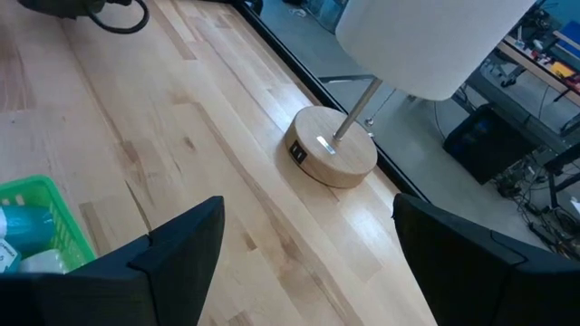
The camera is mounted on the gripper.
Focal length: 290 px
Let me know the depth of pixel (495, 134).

Roughly 236.7 cm.

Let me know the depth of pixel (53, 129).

Roughly 30.1 cm.

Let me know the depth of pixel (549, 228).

Roughly 244.8 cm.

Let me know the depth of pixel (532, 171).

Roughly 256.6 cm.

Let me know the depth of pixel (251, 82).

Roughly 50.4 cm.

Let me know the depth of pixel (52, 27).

Roughly 39.4 cm.

